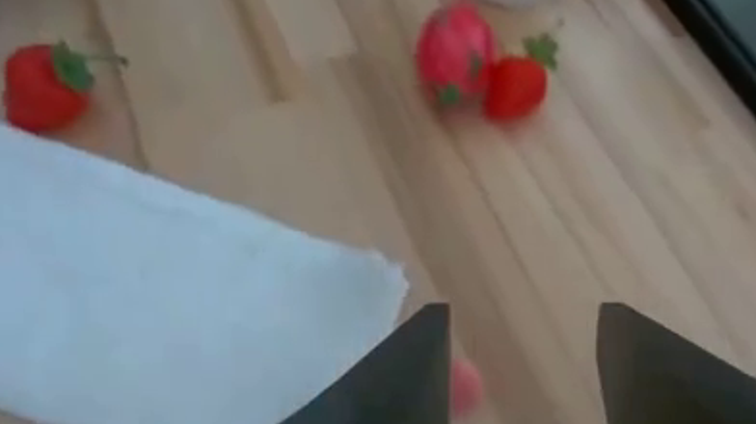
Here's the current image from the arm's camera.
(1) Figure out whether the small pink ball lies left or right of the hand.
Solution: Left
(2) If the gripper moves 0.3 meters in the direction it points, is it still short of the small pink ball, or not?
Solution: No
